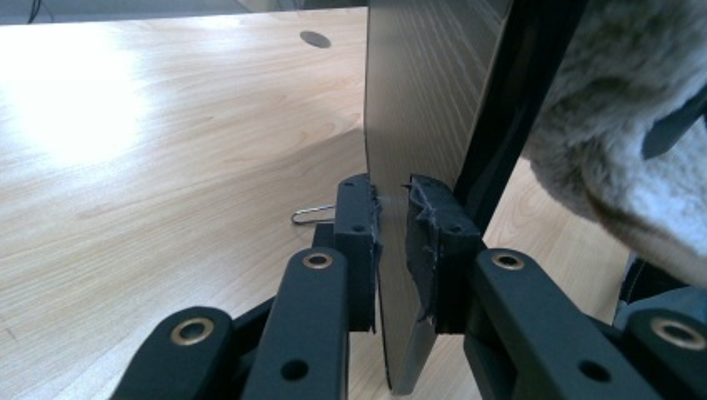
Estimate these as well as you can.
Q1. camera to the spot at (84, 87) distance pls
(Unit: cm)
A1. 32.6 centimeters

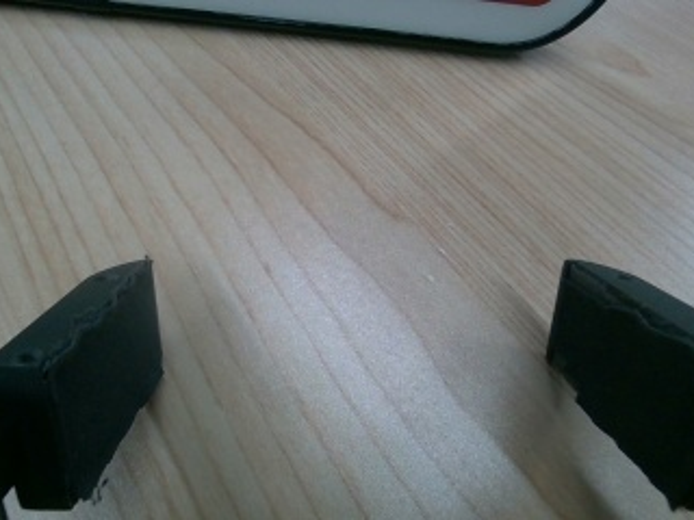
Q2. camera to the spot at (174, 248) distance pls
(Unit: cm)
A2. 11.0 centimeters

